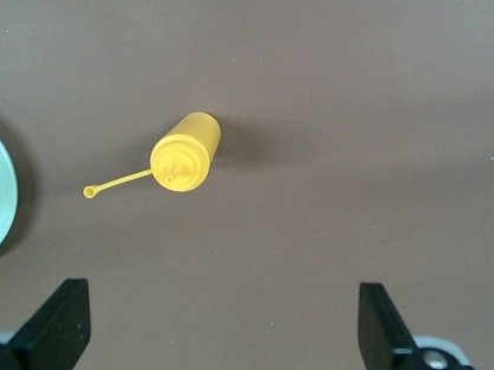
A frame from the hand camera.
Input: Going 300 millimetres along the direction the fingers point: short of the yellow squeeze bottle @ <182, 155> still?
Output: No
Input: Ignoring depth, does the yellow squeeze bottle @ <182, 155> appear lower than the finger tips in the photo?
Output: No.
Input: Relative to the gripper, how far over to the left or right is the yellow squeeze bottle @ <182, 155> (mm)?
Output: Probably 46 millimetres to the left.
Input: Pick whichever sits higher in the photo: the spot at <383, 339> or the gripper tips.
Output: The gripper tips are higher in the photo.
